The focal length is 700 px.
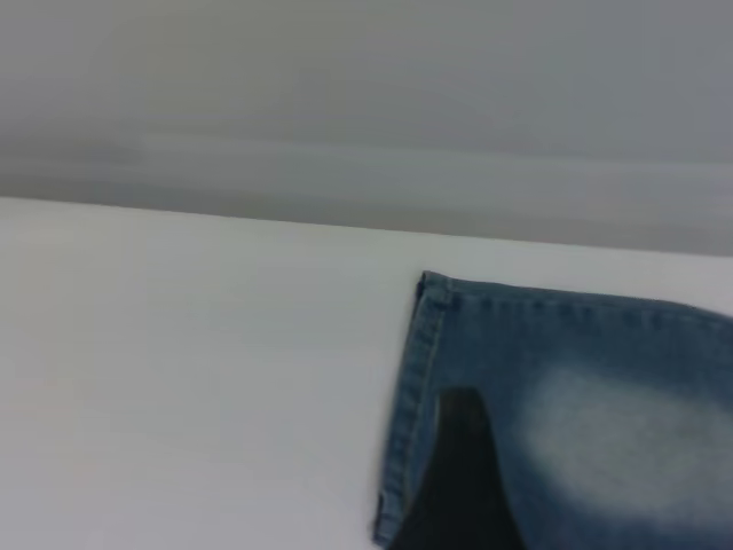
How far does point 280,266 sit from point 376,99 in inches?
5.49

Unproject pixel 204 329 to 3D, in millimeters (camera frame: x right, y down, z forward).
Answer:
(-114, 31, 473)

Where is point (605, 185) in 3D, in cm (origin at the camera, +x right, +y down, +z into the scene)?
(18.8, -8.0, 57.5)

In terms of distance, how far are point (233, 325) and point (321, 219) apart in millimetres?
171

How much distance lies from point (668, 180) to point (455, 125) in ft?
0.606

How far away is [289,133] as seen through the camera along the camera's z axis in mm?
535

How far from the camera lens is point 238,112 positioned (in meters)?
0.519

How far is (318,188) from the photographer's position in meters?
0.584

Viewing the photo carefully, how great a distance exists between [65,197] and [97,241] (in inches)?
4.91

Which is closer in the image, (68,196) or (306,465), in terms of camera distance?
(306,465)

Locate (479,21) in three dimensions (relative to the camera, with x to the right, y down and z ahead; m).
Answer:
(0.067, -0.168, 0.453)

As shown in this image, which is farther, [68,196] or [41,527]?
[68,196]

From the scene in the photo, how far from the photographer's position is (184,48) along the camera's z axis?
0.472m

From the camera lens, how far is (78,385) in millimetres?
442

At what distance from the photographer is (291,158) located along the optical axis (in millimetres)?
557

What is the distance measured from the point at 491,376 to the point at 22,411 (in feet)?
0.968

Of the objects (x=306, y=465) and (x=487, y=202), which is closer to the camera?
(x=306, y=465)

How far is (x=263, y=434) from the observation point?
0.437 m

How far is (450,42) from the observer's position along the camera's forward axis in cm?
46.6

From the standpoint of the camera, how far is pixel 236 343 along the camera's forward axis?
47.0cm
